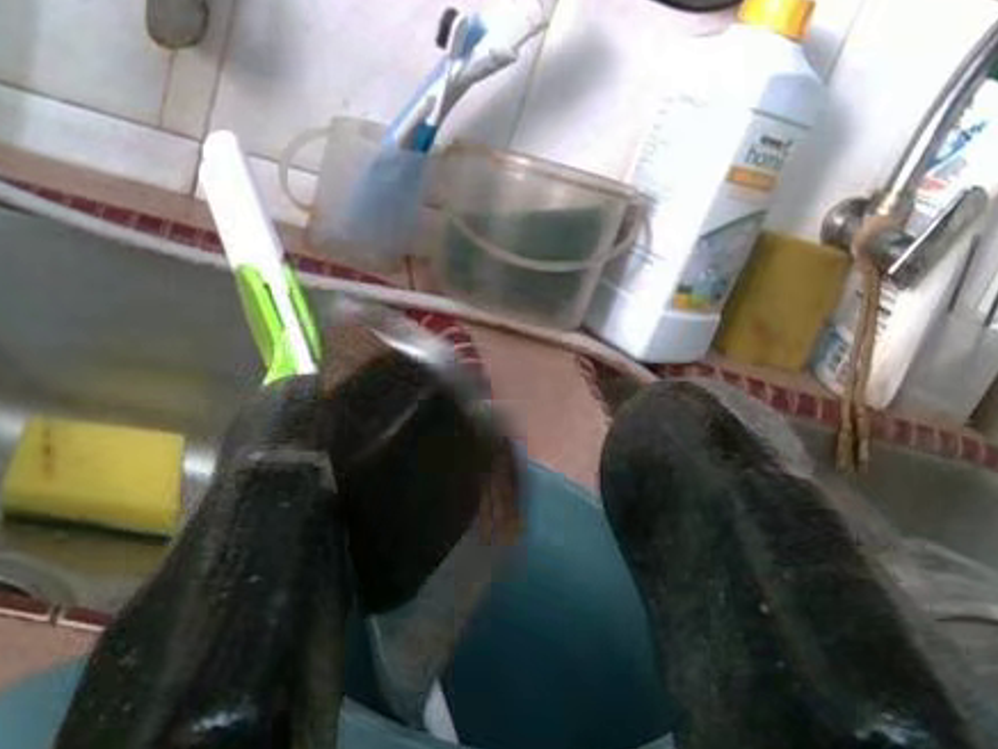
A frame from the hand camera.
Can u tell how long the yellow sponge at (106, 476) is
Answer in centimeters. Roughly is fine. Don't use digits. nine centimetres
How far away from the viewer does the yellow sponge at (106, 476) sit in centimeters? Roughly is fine. Don't use digits. fifty-two centimetres
